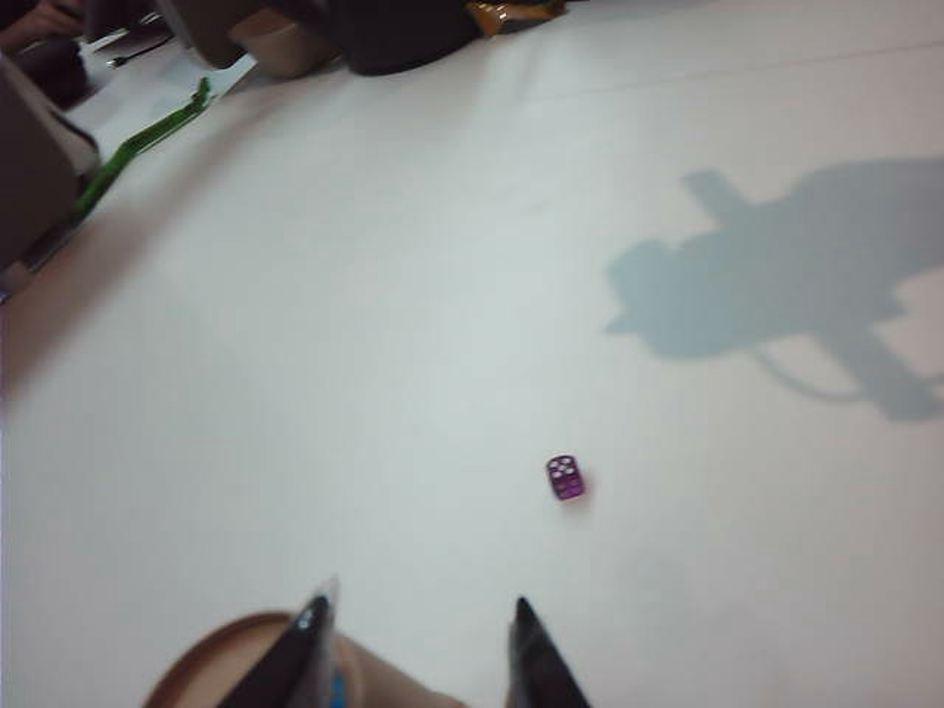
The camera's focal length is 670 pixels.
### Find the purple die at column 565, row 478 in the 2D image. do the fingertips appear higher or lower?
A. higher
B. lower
B

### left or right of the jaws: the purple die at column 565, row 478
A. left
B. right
B

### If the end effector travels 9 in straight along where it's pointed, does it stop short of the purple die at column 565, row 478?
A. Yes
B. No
B

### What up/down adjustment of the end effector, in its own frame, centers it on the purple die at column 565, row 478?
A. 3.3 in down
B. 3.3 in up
A

